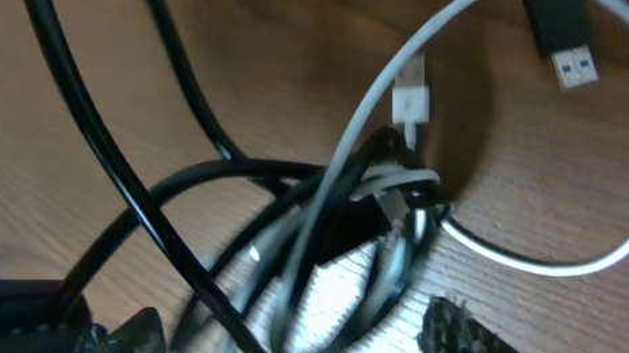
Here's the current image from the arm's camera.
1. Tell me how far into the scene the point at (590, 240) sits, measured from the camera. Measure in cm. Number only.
16.1
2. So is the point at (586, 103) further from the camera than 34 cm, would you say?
no
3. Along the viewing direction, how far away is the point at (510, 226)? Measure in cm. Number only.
17.0
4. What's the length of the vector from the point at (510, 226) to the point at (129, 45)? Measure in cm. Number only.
20.8
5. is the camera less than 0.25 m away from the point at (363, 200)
yes
